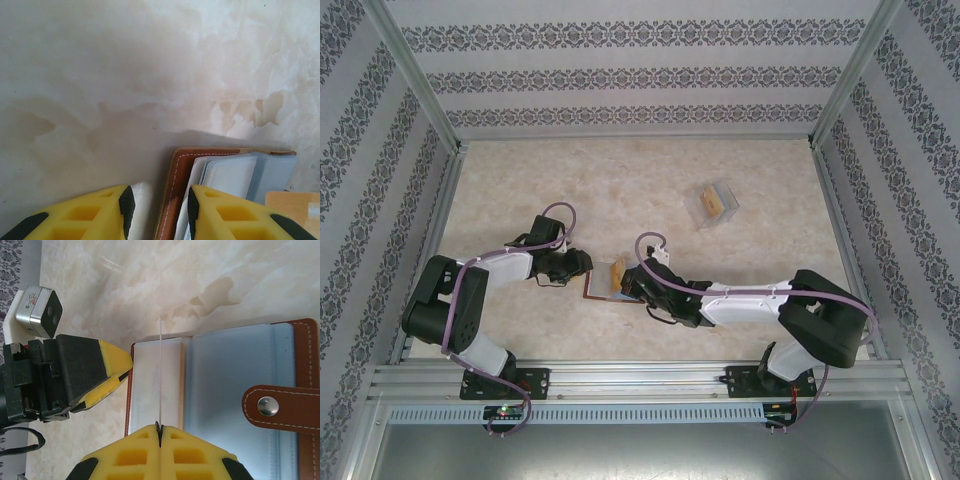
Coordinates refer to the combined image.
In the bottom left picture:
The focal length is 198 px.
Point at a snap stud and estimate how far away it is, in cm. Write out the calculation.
Pixel: (268, 406)
Edge pixels: (268, 396), (268, 416)
Span in the image = 416 - 396 = 20 px
Actual span ≈ 1.1 cm
Distance from the camera = focal length * actual span / span in the image = 198 * 1.1 / 20 = 10.9 cm
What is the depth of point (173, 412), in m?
0.162
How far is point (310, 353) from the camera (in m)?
0.106
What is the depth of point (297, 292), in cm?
12.0
